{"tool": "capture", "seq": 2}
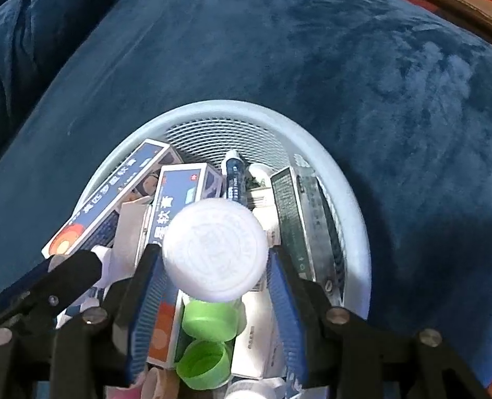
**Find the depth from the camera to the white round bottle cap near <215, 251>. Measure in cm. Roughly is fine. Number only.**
12

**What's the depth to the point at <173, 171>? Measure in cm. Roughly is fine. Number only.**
21

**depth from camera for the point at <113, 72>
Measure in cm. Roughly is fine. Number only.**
50

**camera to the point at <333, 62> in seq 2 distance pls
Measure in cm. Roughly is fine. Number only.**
28

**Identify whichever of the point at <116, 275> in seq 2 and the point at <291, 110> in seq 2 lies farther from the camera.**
point at <291, 110> in seq 2

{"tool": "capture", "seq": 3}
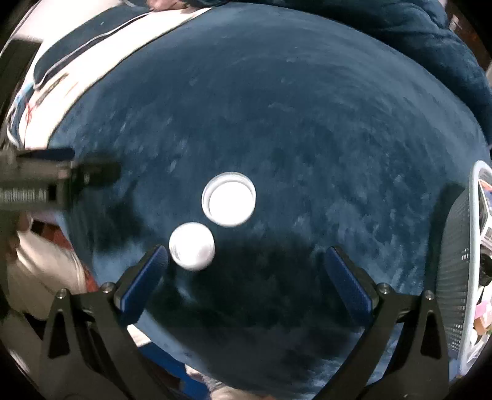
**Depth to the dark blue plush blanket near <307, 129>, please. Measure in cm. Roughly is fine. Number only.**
19

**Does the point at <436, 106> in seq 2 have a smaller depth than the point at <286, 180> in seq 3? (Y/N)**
N

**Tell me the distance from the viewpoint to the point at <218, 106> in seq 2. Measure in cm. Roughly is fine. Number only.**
23

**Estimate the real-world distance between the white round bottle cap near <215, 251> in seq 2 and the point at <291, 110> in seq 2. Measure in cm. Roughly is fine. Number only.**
20

